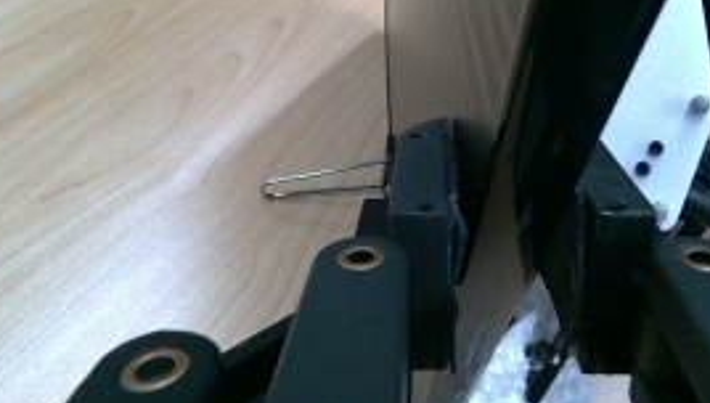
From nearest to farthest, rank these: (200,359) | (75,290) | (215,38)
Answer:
(200,359), (75,290), (215,38)

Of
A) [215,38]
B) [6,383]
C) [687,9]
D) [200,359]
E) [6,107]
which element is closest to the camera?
[200,359]

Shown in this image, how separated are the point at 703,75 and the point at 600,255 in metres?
0.10

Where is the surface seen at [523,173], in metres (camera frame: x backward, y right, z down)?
(-0.079, 0.024, -0.004)

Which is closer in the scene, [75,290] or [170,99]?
[75,290]

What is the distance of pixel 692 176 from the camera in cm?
16.3

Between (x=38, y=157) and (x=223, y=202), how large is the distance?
0.284 feet

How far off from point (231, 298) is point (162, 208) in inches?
2.26

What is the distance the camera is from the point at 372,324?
6.5 centimetres

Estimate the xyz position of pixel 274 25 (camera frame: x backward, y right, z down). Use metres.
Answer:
(-0.390, -0.053, -0.118)

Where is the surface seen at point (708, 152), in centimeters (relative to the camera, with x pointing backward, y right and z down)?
(-16.9, 11.3, -1.5)

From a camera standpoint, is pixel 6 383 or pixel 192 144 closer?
pixel 6 383

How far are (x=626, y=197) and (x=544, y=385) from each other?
0.511 ft

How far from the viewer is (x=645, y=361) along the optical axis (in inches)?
2.92

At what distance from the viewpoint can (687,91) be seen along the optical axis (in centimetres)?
14.8

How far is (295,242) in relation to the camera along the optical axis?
30.9 centimetres

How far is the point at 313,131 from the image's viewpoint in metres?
0.35

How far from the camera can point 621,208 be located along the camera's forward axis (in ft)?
0.25

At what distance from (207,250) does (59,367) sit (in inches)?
2.97

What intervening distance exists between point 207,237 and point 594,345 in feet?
0.79

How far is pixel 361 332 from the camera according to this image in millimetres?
64

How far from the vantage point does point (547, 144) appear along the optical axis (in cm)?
7.5

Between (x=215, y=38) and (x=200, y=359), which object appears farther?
(x=215, y=38)
